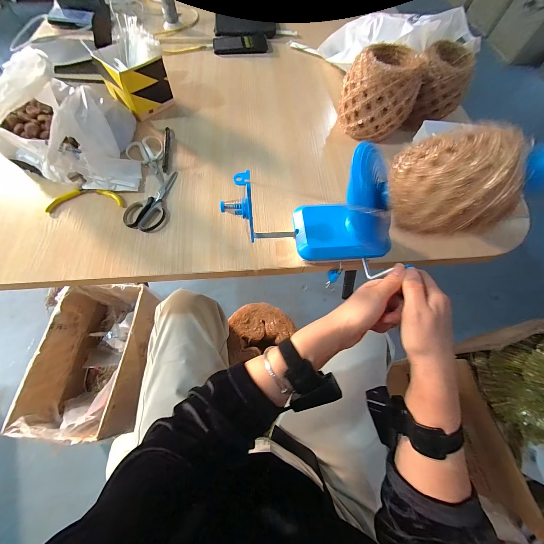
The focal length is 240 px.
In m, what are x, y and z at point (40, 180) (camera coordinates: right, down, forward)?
(-0.458, -0.180, 0.476)

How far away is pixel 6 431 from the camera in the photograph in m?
0.621

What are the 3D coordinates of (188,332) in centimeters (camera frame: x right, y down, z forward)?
(-19.2, 13.8, 54.9)

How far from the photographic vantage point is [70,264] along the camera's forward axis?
0.402 meters

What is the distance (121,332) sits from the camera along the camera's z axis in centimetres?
86.0

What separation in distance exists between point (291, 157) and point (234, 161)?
5.00 inches

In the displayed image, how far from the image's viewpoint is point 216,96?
0.625 meters

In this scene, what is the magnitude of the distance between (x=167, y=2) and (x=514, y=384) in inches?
57.23

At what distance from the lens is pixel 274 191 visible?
19.46 inches

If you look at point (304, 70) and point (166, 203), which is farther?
point (304, 70)

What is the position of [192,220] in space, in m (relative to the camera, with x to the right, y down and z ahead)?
(-0.148, -0.095, 0.451)

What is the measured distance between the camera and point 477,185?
228 millimetres

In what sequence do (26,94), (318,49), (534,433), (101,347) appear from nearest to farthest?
(26,94) → (534,433) → (318,49) → (101,347)

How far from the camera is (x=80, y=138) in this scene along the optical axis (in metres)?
0.438

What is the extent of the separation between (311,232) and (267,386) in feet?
0.755

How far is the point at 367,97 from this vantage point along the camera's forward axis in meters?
0.486

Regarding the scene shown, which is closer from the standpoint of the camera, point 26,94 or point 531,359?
point 26,94

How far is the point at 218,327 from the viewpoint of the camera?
0.653m

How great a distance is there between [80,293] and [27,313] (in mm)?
569

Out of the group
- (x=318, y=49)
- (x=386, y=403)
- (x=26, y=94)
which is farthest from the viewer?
(x=318, y=49)

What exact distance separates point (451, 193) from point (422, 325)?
0.142 m

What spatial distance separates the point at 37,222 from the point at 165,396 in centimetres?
40.0
